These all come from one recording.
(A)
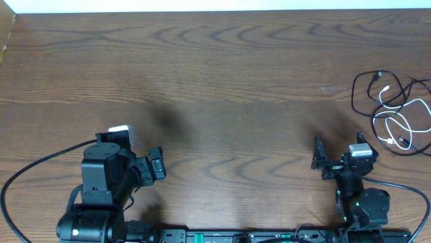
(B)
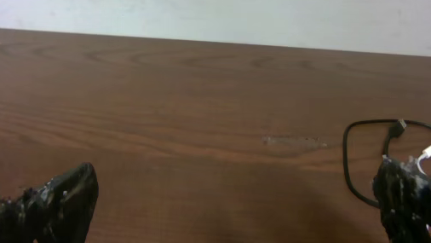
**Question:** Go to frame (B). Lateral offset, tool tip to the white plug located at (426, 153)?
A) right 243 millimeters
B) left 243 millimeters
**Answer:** A

